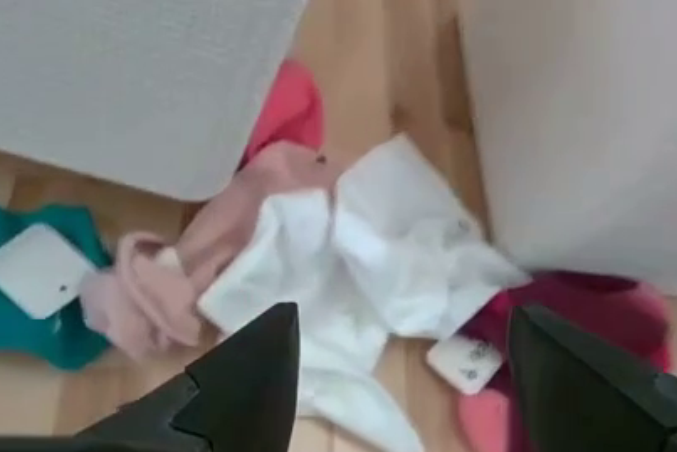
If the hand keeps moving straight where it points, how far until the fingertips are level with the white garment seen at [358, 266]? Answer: 16.6 cm
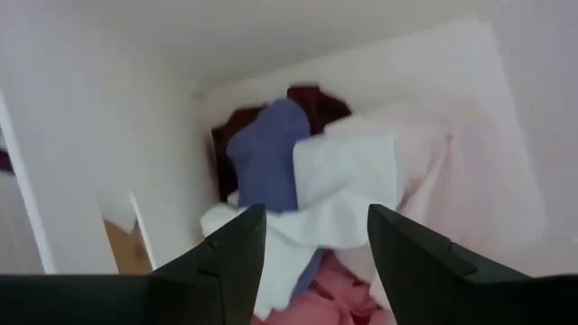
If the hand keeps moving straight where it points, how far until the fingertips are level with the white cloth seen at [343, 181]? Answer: 9.8 cm
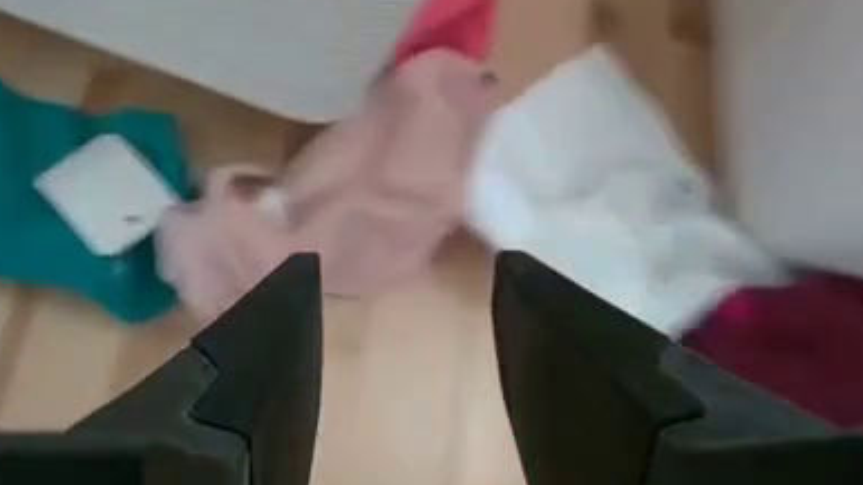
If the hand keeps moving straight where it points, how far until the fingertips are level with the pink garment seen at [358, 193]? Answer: 16.9 cm
